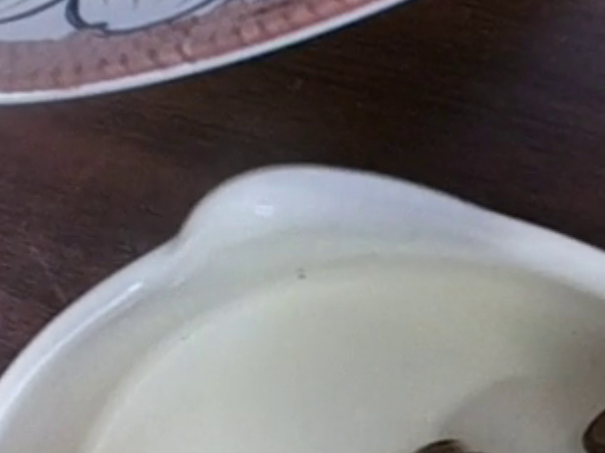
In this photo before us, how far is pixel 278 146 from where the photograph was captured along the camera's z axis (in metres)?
0.112

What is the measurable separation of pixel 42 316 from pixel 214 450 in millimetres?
42

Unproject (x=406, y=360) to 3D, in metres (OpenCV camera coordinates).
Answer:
(0.015, 0.019, 0.096)

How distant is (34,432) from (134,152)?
5.2cm

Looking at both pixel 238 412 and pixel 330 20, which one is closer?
pixel 330 20

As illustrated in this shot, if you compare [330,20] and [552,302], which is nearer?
[330,20]

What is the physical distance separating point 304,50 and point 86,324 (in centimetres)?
6.1

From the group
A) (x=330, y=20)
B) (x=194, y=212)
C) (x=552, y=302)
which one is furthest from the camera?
(x=194, y=212)

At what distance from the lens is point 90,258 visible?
4.61 inches

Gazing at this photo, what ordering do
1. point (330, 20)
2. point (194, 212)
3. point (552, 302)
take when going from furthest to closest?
point (194, 212), point (552, 302), point (330, 20)

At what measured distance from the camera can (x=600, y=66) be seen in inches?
4.14

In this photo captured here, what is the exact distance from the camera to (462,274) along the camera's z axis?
9.5 cm

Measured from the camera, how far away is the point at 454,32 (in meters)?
0.109

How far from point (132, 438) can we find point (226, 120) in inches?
2.13

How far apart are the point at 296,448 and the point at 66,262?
0.053 m

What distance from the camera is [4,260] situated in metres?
0.120

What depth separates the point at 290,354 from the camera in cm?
9.9

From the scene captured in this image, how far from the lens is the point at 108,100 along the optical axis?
11.8 centimetres

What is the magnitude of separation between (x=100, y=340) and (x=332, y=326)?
0.033 m

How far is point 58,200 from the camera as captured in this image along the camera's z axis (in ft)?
0.390

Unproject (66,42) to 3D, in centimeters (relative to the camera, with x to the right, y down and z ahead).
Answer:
(-3.2, -2.4, 8.5)

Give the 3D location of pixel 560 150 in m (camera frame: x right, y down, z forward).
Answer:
(0.042, -0.013, 0.106)

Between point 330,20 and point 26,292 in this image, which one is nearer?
point 330,20
